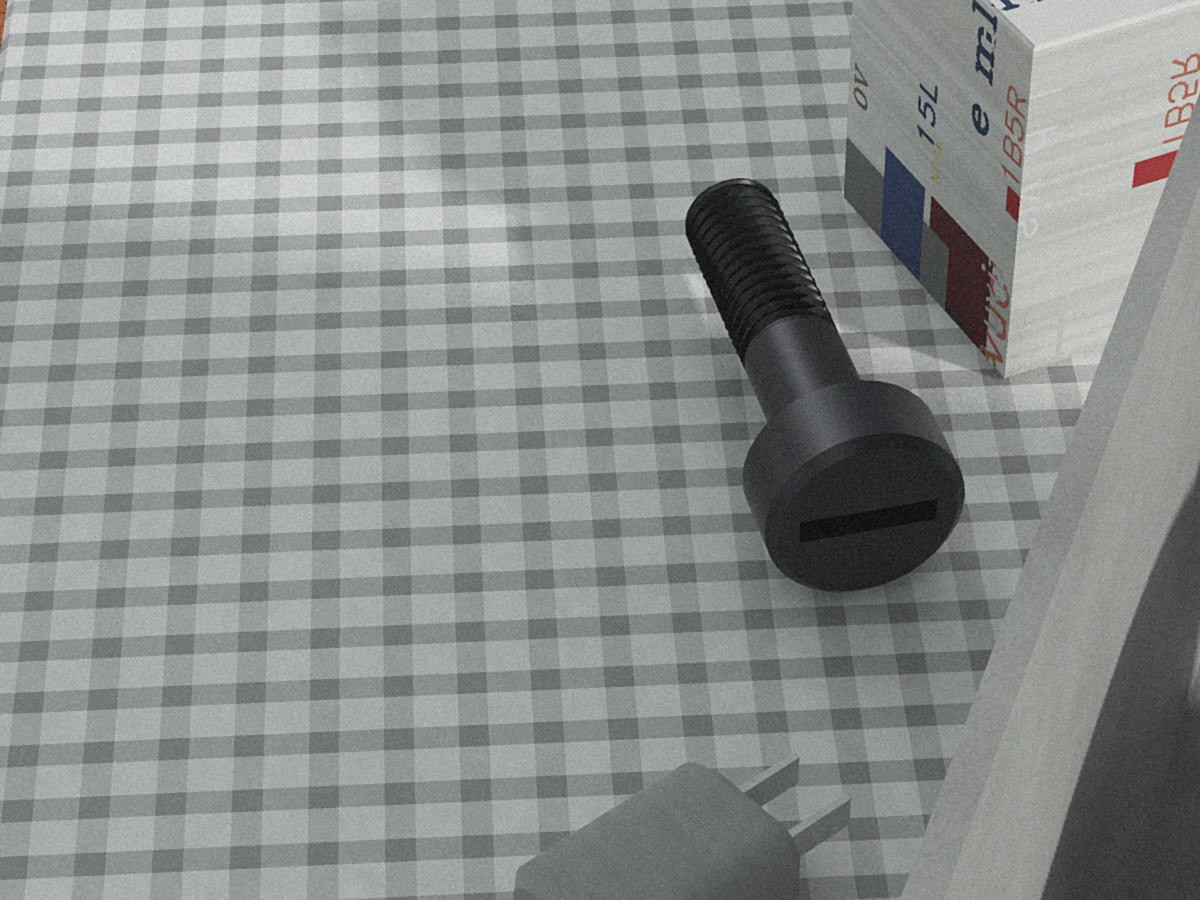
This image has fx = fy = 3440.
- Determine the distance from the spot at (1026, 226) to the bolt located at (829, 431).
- Straight line: 71 mm.
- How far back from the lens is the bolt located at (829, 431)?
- That's 614 mm.
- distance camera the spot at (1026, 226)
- About 658 mm from the camera.
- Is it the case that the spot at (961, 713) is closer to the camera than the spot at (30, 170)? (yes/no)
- Yes.
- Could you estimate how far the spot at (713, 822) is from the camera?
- Estimated at 562 mm.
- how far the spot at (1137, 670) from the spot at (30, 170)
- Roughly 321 mm in a straight line.
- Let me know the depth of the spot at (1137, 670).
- It's roughly 506 mm from the lens.
